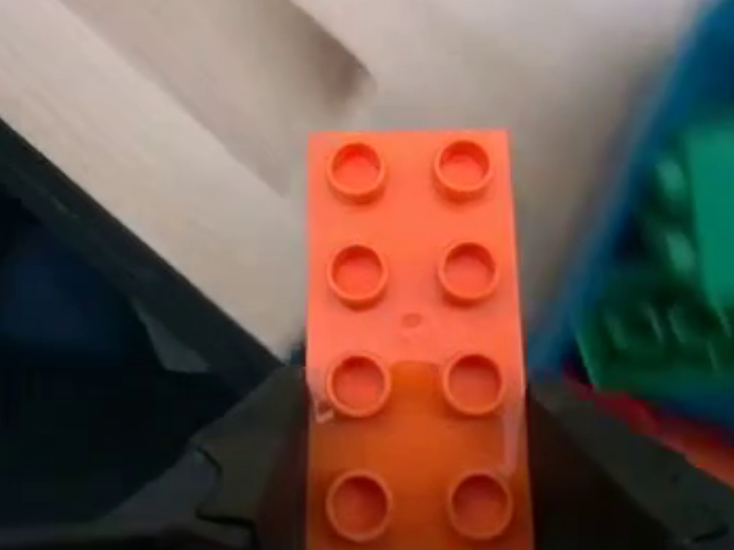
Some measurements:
[request] Determine the distance from point x=342, y=418 to the counter near x=380, y=1. Give it in centimeters. Round it. Spell it out.
[reply] Thirteen centimetres
[request] Depth of the counter near x=380, y=1 from the viewer (centimeters)? Round it. Spell it out.
[reply] Nineteen centimetres
[request] Estimate the camera's range to point x=342, y=418. Give it in centimeters. Round it. Spell it out.
[reply] Ten centimetres
[request] What distance is point x=680, y=279 from the camera at (centimeters)? Round it. Spell it out.
[reply] Fourteen centimetres
